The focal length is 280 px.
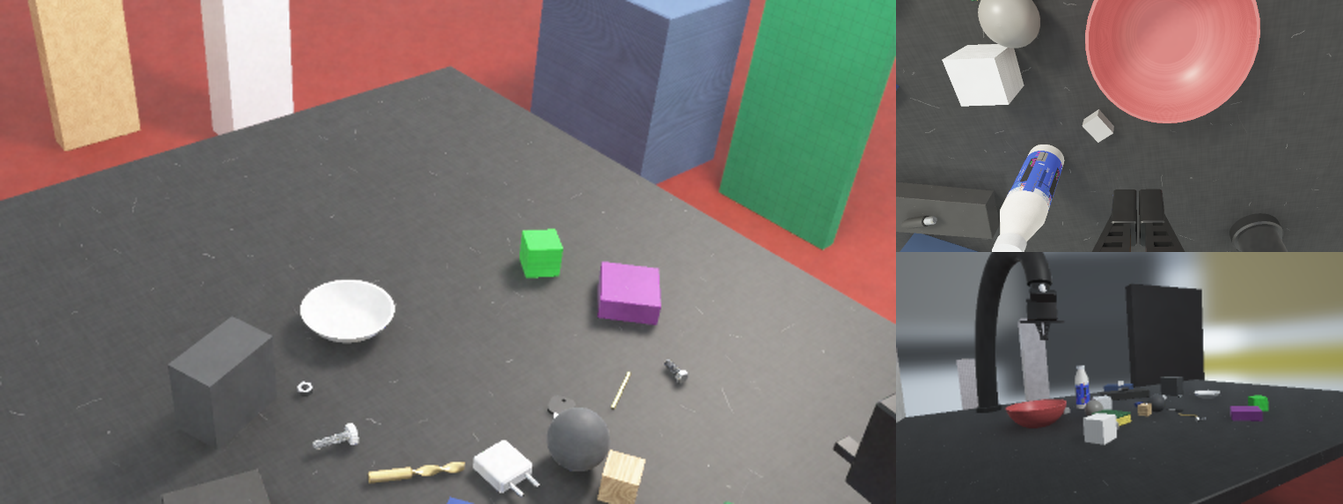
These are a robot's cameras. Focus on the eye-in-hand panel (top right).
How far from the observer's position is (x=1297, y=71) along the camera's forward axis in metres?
0.34

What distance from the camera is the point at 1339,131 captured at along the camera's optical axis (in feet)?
1.25

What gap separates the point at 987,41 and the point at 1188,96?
0.24 meters

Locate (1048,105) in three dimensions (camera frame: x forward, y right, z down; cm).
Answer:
(38.1, -9.2, -2.7)

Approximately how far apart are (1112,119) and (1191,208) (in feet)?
0.70

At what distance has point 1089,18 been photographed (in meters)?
0.27

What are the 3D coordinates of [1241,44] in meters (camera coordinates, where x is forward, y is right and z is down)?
(0.288, 0.126, -0.084)

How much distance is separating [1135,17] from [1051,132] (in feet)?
0.63

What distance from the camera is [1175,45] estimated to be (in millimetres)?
328

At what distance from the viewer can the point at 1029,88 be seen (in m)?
0.37

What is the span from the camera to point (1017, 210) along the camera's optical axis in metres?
0.32

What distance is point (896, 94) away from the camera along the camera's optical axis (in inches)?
15.09

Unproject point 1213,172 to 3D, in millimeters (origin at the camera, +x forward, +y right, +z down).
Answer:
(428, 145, 71)

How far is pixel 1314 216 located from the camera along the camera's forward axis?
47.1 centimetres

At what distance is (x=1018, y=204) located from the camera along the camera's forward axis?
0.32 metres

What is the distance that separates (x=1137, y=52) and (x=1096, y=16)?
0.246 feet
